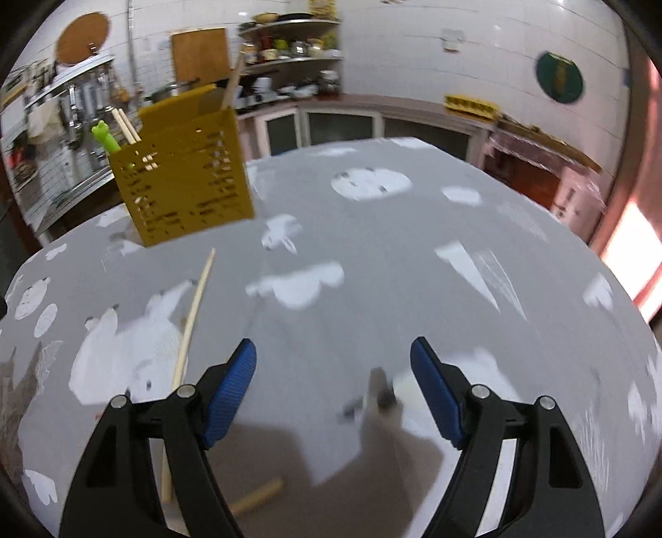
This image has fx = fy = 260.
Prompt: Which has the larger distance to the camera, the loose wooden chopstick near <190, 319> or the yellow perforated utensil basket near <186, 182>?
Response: The yellow perforated utensil basket.

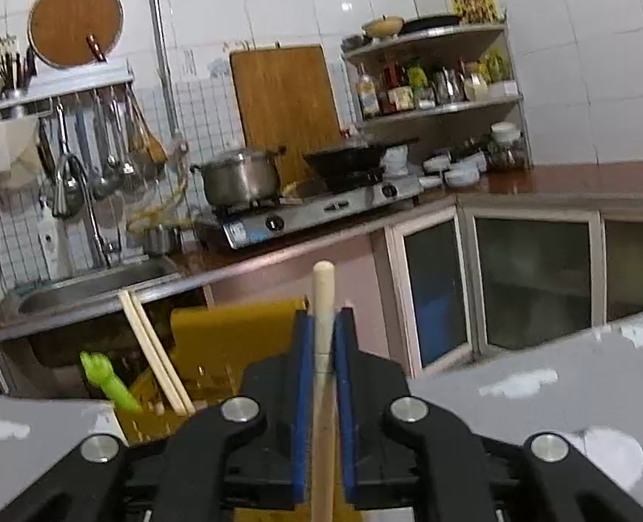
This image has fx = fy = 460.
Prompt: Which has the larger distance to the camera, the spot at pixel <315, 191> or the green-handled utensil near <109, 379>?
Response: The spot at pixel <315, 191>.

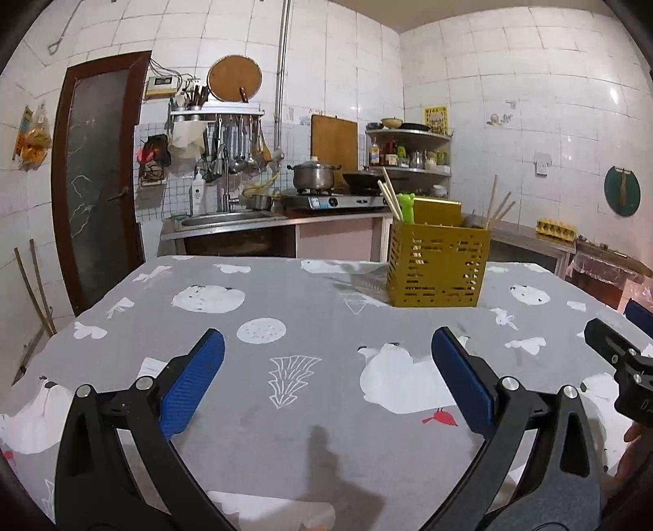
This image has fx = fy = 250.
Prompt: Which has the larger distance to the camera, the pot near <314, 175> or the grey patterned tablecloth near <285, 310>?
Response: The pot.

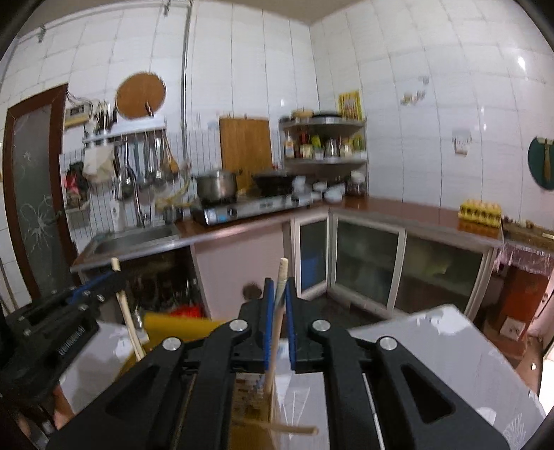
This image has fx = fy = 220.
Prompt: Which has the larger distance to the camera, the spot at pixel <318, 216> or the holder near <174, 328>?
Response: The spot at pixel <318, 216>.

